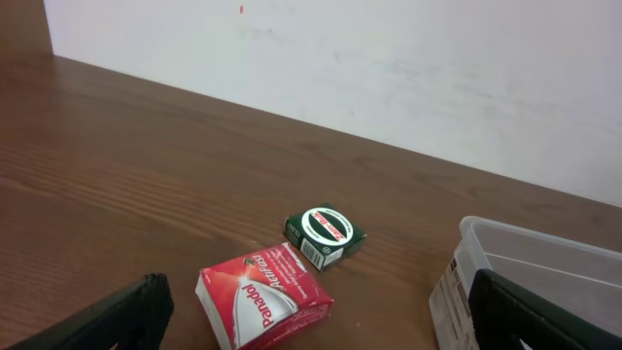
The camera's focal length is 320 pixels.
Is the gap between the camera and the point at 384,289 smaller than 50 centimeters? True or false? True.
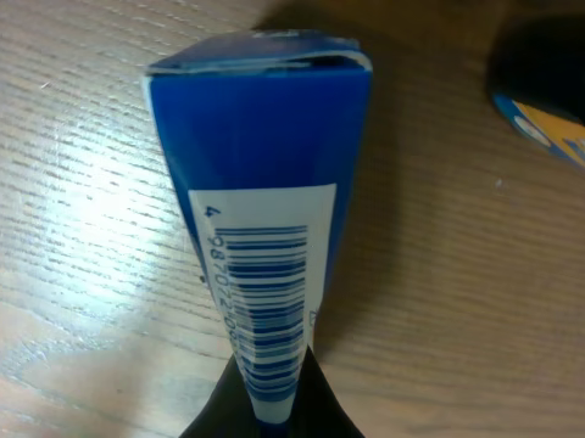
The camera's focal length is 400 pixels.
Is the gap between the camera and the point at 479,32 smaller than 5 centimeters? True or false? False.
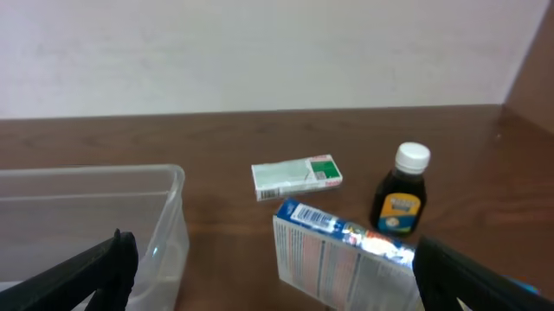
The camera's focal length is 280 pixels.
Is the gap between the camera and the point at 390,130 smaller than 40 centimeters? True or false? False.
